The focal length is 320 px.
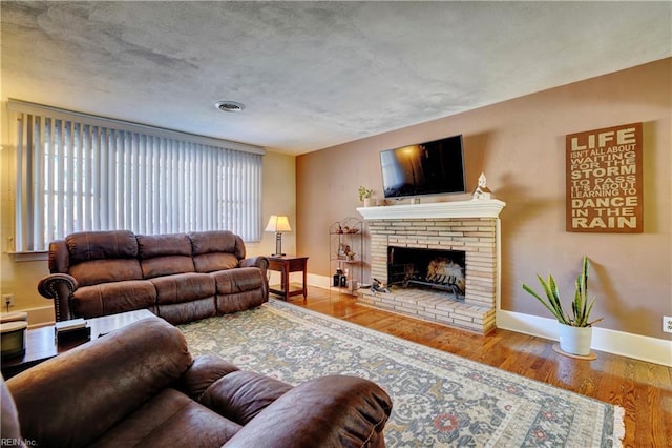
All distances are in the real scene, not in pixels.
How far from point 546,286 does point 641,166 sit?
47.4 inches

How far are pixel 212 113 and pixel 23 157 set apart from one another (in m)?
2.06

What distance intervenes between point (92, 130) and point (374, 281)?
157 inches

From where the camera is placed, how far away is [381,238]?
4387mm

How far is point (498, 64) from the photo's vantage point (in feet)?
8.30

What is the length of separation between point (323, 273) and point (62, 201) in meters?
3.62

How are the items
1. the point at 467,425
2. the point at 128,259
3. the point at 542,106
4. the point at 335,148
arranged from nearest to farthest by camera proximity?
the point at 467,425
the point at 542,106
the point at 128,259
the point at 335,148

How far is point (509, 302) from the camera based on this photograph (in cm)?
327

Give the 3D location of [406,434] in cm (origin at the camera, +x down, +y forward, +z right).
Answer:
(110, 164, 37)

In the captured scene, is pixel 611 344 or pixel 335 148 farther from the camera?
pixel 335 148

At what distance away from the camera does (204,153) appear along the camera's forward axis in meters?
4.73

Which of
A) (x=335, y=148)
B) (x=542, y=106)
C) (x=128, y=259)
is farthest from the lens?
(x=335, y=148)

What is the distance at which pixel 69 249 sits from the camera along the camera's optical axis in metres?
3.30

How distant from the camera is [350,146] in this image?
16.4 ft

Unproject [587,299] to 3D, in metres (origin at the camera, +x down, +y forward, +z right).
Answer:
(0.67, 2.80, 2.23)

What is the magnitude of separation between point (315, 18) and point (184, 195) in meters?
3.41

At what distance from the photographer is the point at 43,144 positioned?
11.5 ft

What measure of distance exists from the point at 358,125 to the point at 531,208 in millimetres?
2239

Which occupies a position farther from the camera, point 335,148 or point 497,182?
point 335,148

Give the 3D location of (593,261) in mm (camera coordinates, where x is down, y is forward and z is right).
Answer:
(327, 2768, 2261)

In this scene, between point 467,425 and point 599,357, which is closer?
point 467,425

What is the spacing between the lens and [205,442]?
3.04 feet

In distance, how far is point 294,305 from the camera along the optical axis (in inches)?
162
